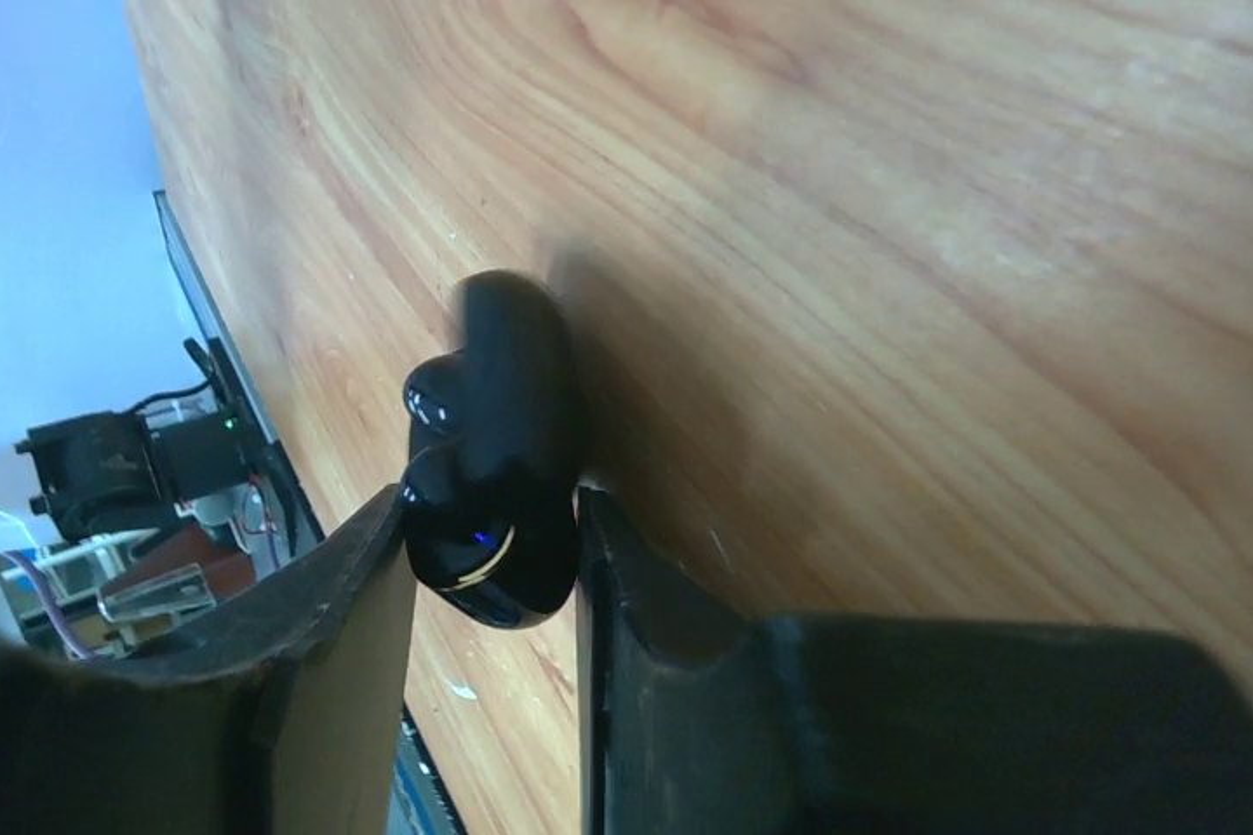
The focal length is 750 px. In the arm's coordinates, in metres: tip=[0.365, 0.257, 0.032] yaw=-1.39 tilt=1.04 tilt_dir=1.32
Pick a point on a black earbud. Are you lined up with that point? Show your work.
Black earbud: pixel (491, 399)
Where the gripper would land if it went straight down: (571, 472)
Offset right in the picture ≈ 0.015 m (measured parallel to the ground, though from here the point appears left of the landing spot)
Offset up in the picture ≈ 0.032 m
Picture right, in the arm's axes = (cos(yaw), sin(yaw)) = (cos(-1.39), sin(-1.39)) = (0.180, -0.984)
Picture up, in the arm's axes = (-sin(yaw), cos(yaw)) = (0.984, 0.180)
Move = offset right × picture right + offset up × picture up = 0.015 × (0.180, -0.984) + 0.032 × (0.984, 0.180) = (0.034, -0.009) m
Goal = tip + move = (0.365, 0.257) + (0.034, -0.009) = (0.399, 0.248) m
Distance to move = √(0.034² + (-0.009)²) = 0.035 m
Lined up (within 0.02 m)? 0.035 ≥ 0.02, so no
